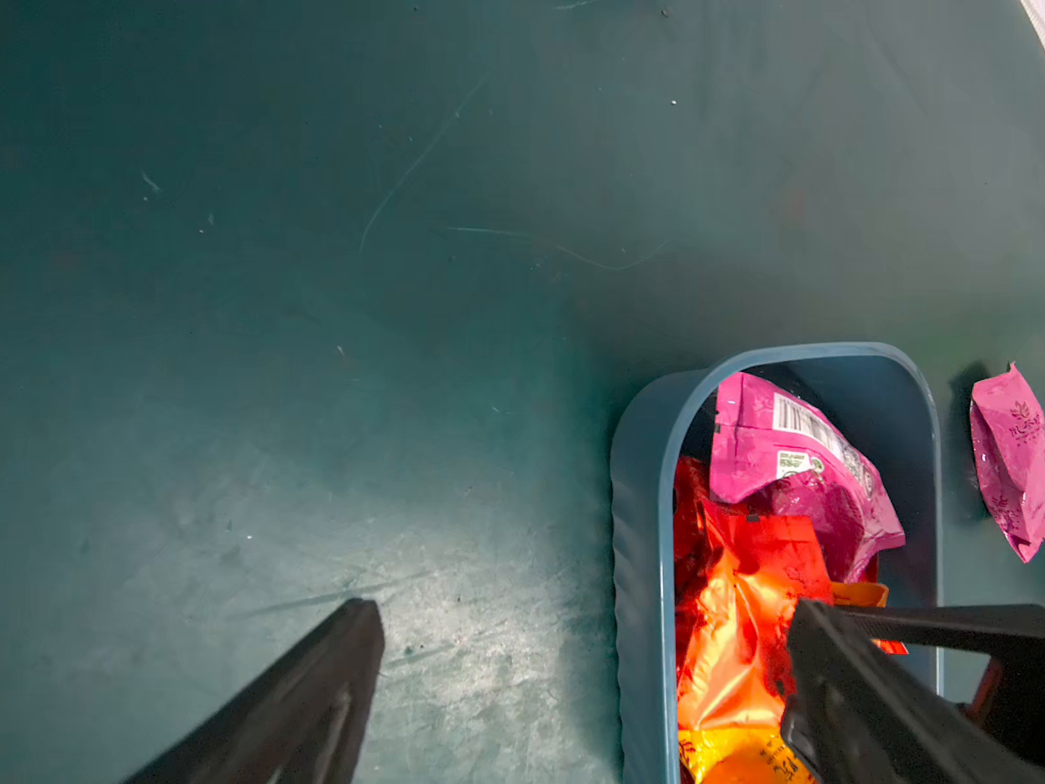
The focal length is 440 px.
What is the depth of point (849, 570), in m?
0.202
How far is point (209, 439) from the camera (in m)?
0.153
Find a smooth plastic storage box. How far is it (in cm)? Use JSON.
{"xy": [865, 382], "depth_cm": 21.8}
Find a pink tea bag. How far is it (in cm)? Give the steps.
Position in the image: (1005, 412)
Edges: (1002, 374), (1021, 559)
Apparent size = √((1021 − 1002)² + (559 − 374)²) = 186 px
Physical size ≈ 13.0 cm
Distance from the camera = focal length × physical size / apparent size = 440 × 13.0 / 186 = 30.8 cm
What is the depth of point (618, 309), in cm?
21.5
